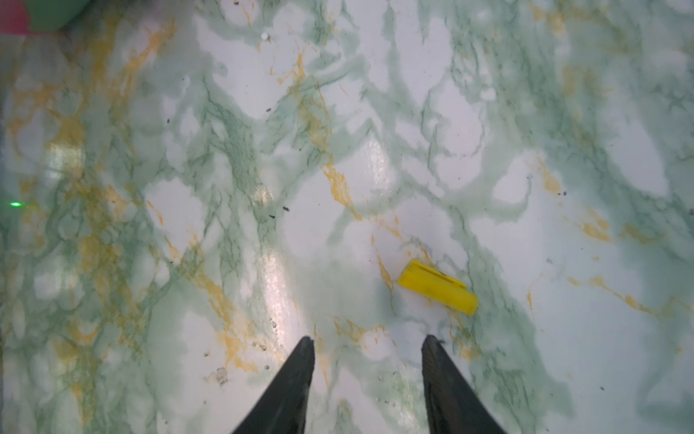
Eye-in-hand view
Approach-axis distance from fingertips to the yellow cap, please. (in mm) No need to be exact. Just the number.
36
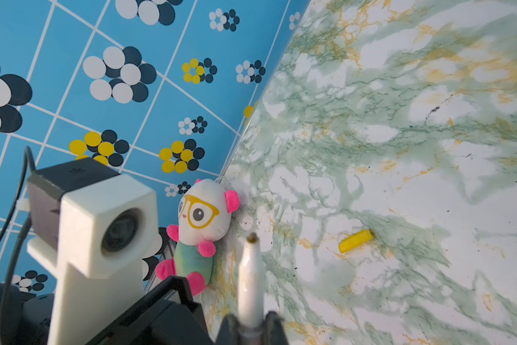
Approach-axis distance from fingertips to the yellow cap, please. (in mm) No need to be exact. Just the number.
183
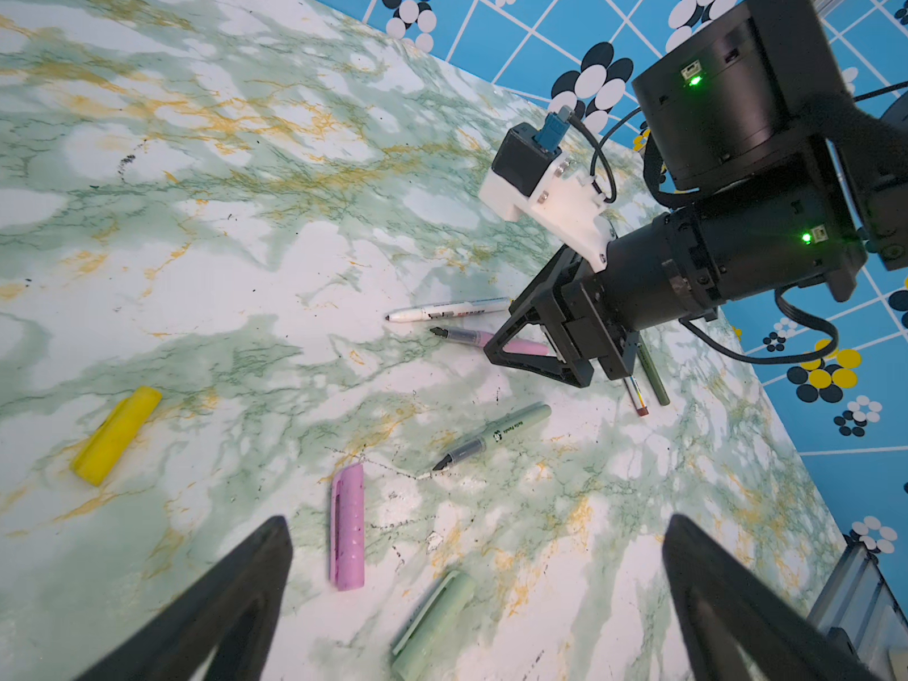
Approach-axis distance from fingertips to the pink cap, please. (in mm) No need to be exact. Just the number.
74
